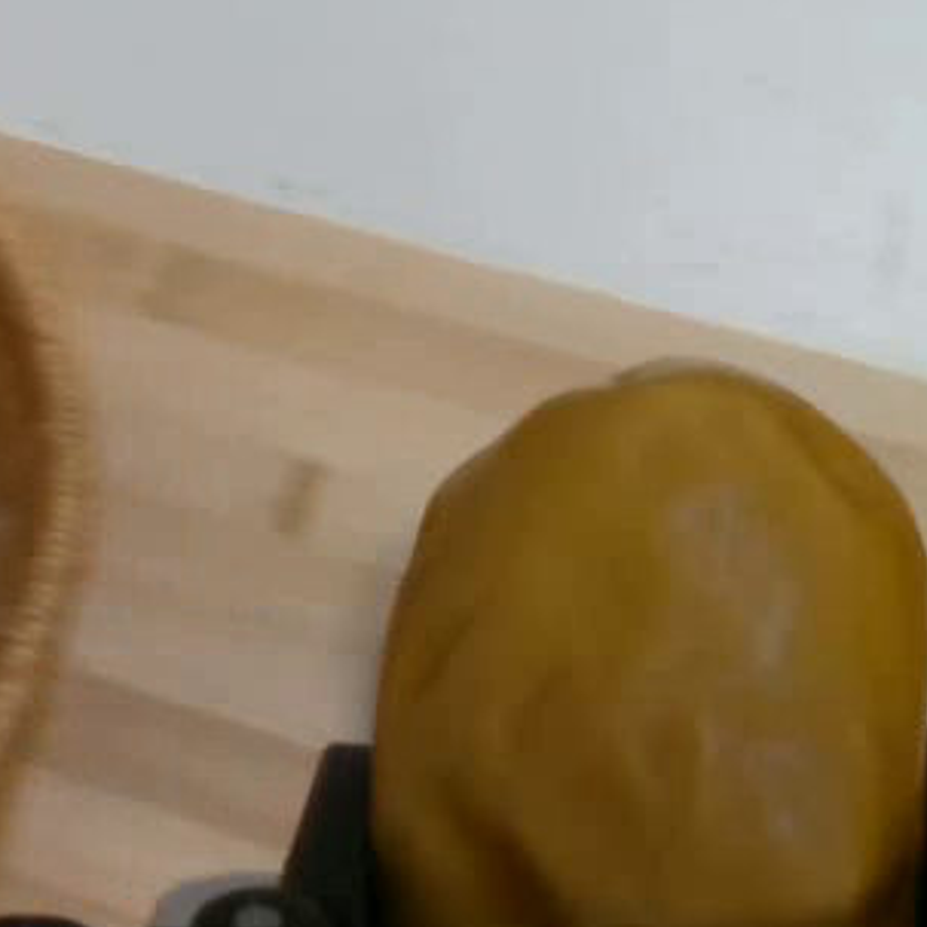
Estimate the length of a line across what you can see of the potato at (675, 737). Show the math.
Actual span ≈ 4.7 cm
Edges: (374, 732), (925, 742)
Span in the image = √((925 − 374)² + (742 − 732)²) = 551 px
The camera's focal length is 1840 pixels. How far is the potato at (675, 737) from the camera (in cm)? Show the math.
Distance from the camera = focal length × actual span ÷ span in the image = 1840 × 4.7 ÷ 551 = 15.7 cm
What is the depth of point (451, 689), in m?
0.159
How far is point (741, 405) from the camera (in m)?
0.162
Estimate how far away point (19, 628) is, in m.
0.344
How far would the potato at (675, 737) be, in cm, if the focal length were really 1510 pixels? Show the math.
Distance from the camera = focal length × actual span ÷ span in the image = 1510 × 4.7 ÷ 551 = 12.9 cm
